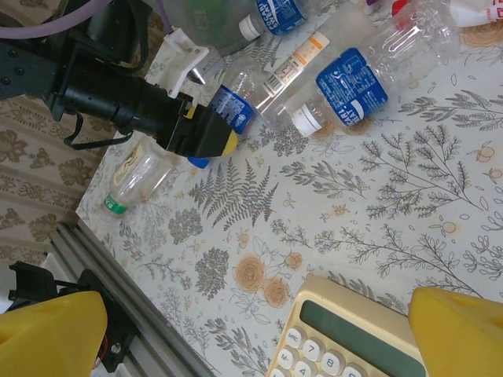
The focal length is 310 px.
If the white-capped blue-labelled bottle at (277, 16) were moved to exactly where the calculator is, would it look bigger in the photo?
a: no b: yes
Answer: b
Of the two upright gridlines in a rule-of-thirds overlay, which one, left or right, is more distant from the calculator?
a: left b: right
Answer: a
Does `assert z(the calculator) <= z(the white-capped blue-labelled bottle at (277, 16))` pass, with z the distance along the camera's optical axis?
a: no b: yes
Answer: b
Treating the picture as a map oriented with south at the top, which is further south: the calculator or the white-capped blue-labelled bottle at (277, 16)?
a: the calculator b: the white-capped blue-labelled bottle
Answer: b
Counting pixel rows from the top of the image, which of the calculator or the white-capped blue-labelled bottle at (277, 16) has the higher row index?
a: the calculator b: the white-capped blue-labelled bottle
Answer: a
